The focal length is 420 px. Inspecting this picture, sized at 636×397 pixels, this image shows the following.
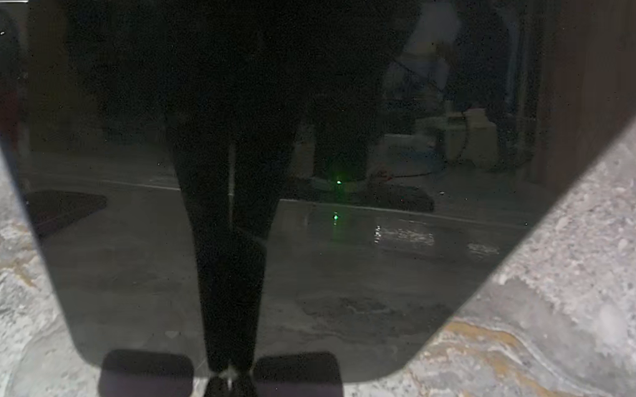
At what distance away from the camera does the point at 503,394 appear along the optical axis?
0.162m

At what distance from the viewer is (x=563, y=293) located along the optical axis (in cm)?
16.9

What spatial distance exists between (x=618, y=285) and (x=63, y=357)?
190 mm

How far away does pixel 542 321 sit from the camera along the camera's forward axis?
0.167m

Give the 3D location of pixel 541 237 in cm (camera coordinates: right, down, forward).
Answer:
(7.5, 1.1, 16.9)

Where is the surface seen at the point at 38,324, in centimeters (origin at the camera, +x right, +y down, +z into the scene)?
(-9.0, 3.9, 12.4)

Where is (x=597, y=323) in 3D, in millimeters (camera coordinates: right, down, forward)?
(92, 38, 172)

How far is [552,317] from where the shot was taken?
0.168 meters

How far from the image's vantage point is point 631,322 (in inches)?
6.88

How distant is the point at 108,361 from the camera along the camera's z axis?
0.085 m

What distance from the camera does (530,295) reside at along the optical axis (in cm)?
16.6

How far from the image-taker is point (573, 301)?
0.170 meters

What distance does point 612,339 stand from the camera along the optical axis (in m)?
0.173
